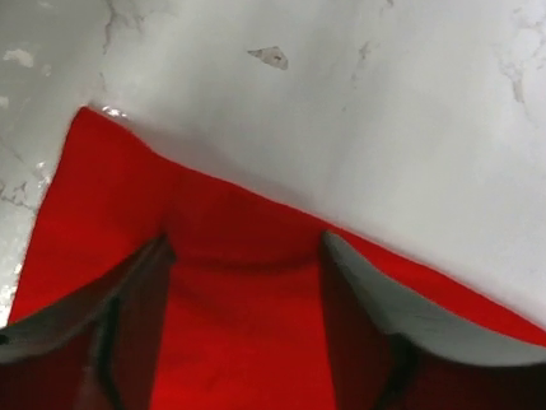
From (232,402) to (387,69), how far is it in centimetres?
11.7

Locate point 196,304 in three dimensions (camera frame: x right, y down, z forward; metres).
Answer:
(-0.024, 0.031, 0.157)

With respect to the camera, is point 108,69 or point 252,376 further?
point 252,376

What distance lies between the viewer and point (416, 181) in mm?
157

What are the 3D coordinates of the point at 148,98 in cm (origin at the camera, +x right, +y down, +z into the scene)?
(-3.6, -3.1, 14.1)

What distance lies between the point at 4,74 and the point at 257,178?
0.08 m

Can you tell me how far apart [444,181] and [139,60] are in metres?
0.10

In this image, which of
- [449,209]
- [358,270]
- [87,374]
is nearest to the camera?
[87,374]

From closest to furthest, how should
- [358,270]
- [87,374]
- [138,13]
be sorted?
[87,374]
[358,270]
[138,13]

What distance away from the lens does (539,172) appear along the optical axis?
0.529 ft

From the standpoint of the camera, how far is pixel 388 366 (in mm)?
77

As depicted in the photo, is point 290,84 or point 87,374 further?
point 290,84

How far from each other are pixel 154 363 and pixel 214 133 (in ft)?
0.21

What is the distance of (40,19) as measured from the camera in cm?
13.3

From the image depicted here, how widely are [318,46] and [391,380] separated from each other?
0.10 metres

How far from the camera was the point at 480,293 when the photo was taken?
169 millimetres

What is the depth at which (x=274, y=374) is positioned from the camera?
0.17 meters

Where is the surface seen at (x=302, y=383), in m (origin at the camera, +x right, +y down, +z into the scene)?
(0.010, 0.059, 0.168)

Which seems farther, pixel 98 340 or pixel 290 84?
pixel 290 84

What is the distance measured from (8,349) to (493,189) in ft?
0.47

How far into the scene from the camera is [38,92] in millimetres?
137

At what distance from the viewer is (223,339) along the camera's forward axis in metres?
0.16

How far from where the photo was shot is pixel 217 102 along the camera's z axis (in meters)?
0.14
